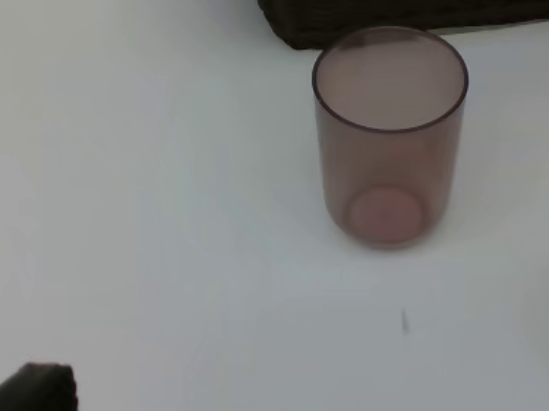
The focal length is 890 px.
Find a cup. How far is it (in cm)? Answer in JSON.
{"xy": [390, 84], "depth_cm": 42.8}
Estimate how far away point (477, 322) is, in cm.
42.9
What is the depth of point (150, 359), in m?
0.42
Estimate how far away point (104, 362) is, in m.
0.42
